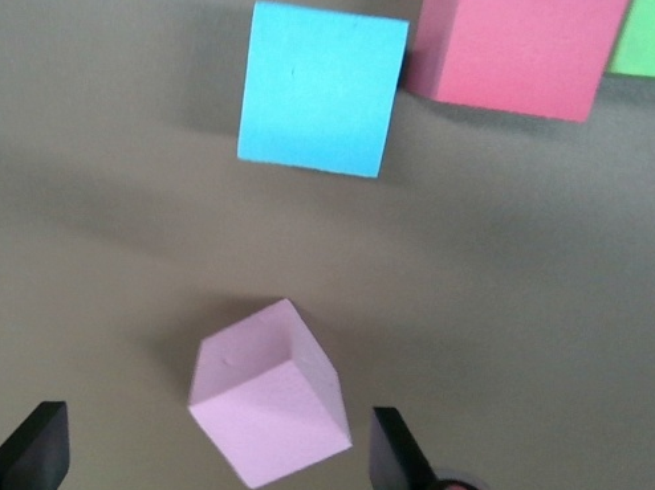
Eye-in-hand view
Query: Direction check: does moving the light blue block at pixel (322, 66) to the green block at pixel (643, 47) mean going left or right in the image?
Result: right
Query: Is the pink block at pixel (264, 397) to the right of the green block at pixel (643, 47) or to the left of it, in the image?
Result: left
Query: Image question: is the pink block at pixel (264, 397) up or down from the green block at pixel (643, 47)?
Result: down
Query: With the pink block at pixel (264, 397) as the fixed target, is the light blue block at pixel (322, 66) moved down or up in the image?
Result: down
